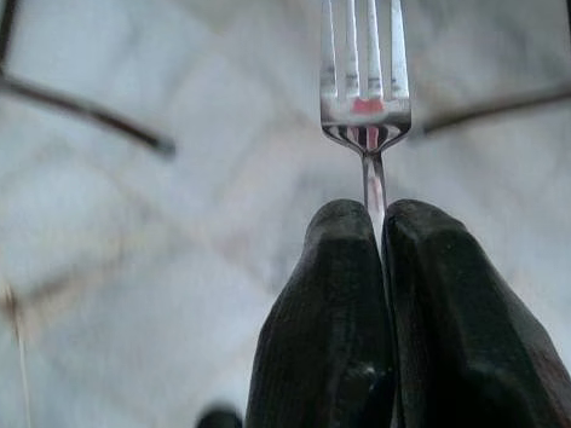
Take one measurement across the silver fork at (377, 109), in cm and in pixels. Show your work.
Physical span ≈ 2.3 cm
Edges: (320, 113), (410, 108)
Apparent span = sqrt((410 - 320)^2 + (113 - 108)^2) = 90 px
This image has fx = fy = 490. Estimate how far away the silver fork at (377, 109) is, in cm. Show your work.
Depth = focal length * physical span / apparent span = 490 * 2.3 / 90 = 12.5 cm
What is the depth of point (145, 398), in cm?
64.5
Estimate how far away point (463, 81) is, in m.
0.848
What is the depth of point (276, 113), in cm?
78.0
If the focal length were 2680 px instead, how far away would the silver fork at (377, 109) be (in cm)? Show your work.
Depth = focal length * physical span / apparent span = 2680 * 2.3 / 90 = 68.5 cm
